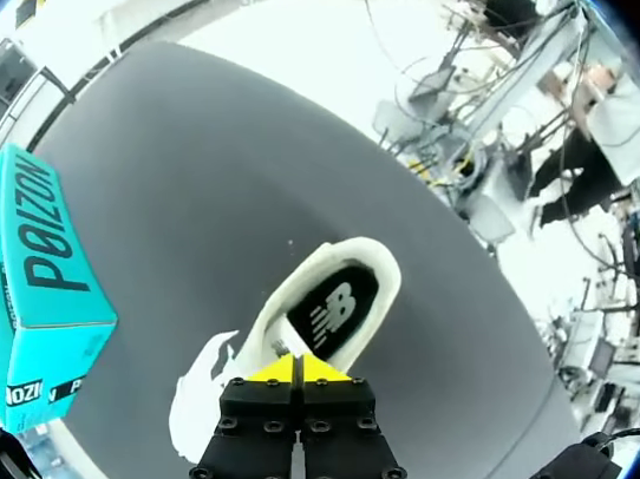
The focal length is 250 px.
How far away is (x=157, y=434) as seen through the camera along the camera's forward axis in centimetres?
19.4

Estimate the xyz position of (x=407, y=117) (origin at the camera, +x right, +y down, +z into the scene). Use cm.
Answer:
(35.0, -48.1, 85.4)

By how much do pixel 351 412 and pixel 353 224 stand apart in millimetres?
224

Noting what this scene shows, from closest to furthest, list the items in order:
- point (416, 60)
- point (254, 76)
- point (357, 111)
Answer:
point (254, 76)
point (357, 111)
point (416, 60)

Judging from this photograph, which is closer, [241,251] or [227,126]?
[241,251]

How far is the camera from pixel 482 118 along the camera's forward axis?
0.70 m

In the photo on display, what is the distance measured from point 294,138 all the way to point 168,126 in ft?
0.65

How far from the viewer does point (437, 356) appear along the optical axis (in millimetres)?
247

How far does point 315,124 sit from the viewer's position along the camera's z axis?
0.31 m

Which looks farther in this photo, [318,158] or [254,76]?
[254,76]

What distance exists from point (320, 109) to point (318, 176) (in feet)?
0.37

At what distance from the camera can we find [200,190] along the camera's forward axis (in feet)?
0.91

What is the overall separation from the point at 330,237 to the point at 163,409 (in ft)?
0.97

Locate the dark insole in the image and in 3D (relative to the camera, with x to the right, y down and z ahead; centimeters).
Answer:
(330, 313), at (0.9, 6.4, 21.0)

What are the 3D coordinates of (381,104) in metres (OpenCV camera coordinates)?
(0.266, -0.565, 0.912)

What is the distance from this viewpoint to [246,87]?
0.32 meters

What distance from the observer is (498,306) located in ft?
0.88

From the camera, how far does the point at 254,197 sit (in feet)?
0.91
